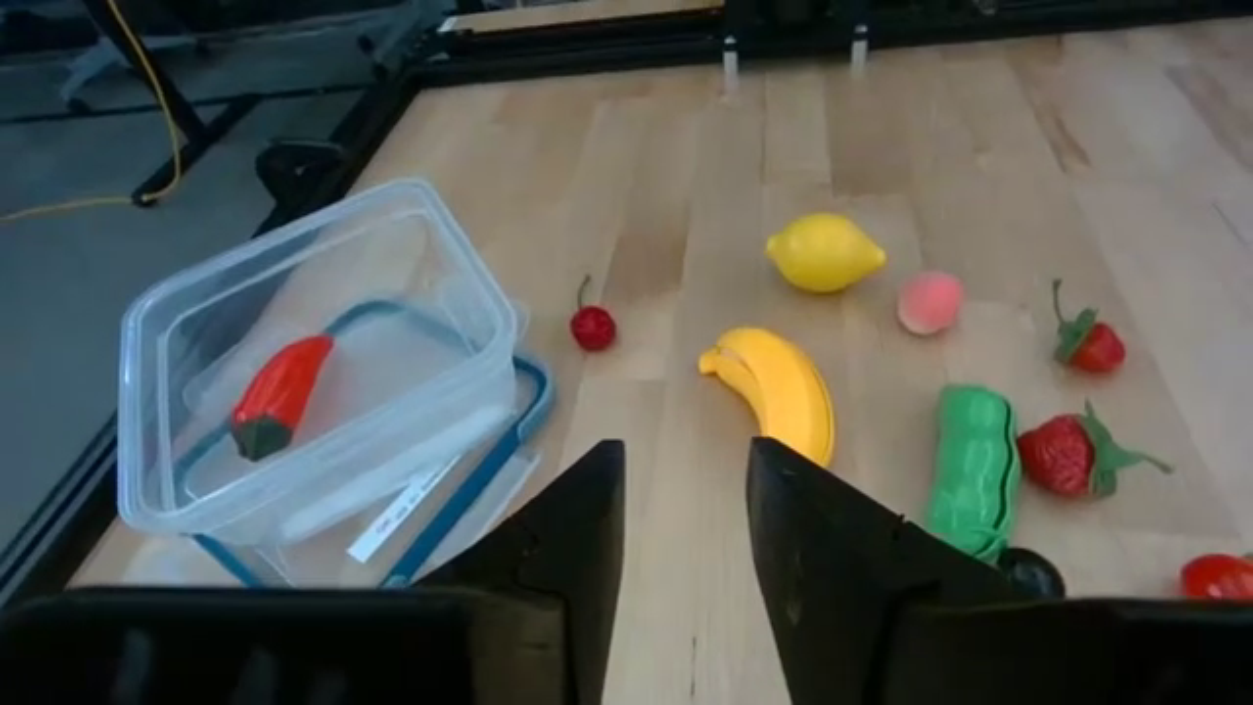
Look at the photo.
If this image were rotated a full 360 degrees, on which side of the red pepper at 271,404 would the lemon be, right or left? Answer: right
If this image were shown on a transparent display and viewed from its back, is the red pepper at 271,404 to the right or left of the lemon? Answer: right
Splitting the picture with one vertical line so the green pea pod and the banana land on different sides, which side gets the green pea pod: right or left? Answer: right
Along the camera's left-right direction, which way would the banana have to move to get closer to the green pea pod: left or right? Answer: right
